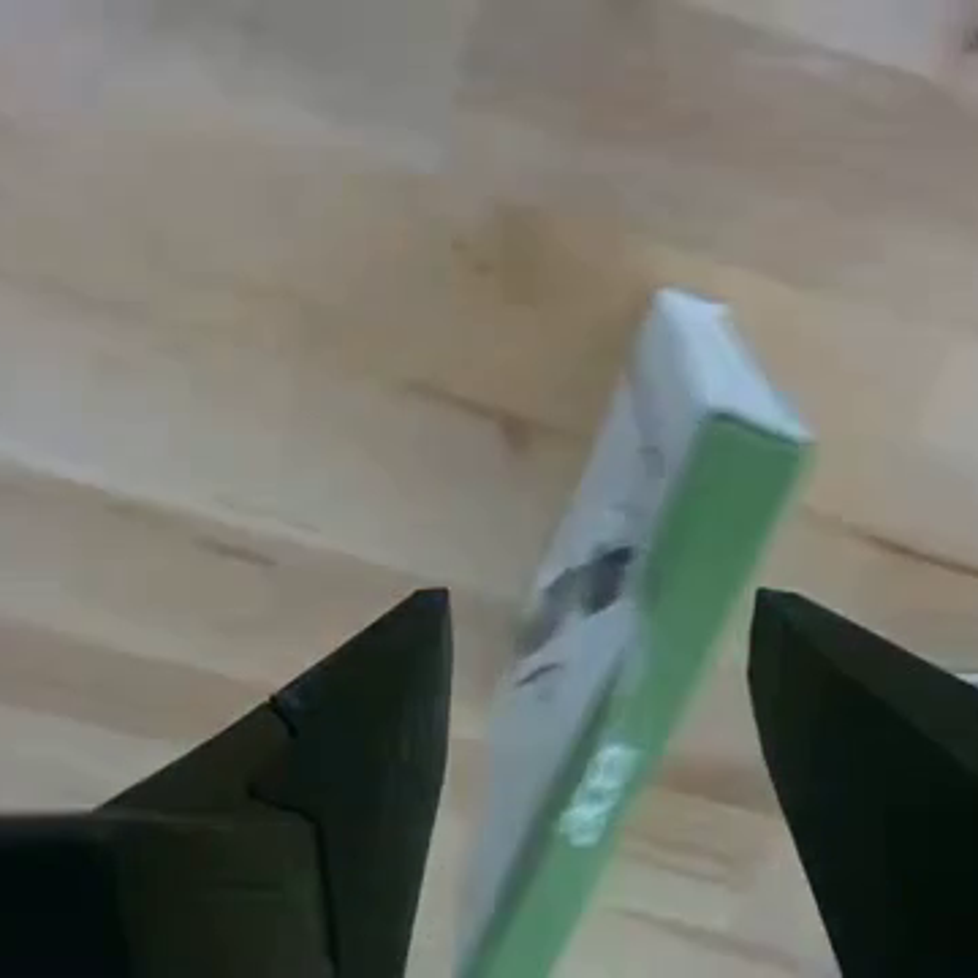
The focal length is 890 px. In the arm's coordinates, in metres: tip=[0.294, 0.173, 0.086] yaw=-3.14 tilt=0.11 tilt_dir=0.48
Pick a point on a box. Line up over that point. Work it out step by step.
Box: pixel (650, 612)
Spot straight below the gripper: (621, 591)
Error right in the picture ≈ 0.004 m
Error up in the picture ≈ -0.001 m
Picture right, in the arm's axes = (cos(yaw), sin(yaw)) = (cos(-3.14), sin(-3.14)) = (-1.000, -0.002)
Picture up, in the arm's axes = (-sin(yaw), cos(yaw)) = (0.002, -1.000)
Move = error right × picture right + error up × picture up = 0.004 × (-1.000, -0.002) + (-0.001) × (0.002, -1.000) = (-0.004, 0.001) m
Goal = tip + move = (0.294, 0.173) + (-0.004, 0.001) = (0.290, 0.174) m
Distance to move = √((-0.004)² + 0.001²) = 0.004 m
Lined up to begin with (within 0.02 m)? 0.004 < 0.02, so yes
